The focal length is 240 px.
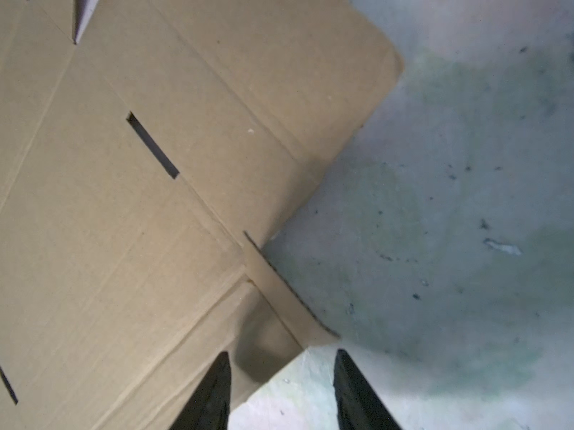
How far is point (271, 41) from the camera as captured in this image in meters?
0.094

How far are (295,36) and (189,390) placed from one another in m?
0.162

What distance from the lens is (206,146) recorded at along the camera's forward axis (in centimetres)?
10.2

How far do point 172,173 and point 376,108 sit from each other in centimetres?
8.9

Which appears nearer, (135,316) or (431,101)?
(431,101)

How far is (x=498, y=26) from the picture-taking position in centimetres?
8.5

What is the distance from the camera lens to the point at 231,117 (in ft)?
0.324

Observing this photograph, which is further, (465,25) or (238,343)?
(238,343)

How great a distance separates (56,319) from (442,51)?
9.10 inches

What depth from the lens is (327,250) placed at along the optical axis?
4.11 inches

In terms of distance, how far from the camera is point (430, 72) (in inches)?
3.56

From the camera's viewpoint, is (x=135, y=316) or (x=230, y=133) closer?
(x=230, y=133)

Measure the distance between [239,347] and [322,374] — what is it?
0.041 meters

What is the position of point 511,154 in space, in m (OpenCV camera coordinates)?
(0.077, -0.019, 0.087)

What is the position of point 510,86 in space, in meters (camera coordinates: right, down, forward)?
(0.075, -0.040, 0.085)

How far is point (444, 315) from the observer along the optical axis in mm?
96

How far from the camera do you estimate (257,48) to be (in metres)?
0.094

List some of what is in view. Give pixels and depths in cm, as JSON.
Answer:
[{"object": "box", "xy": [116, 205], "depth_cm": 12.1}]
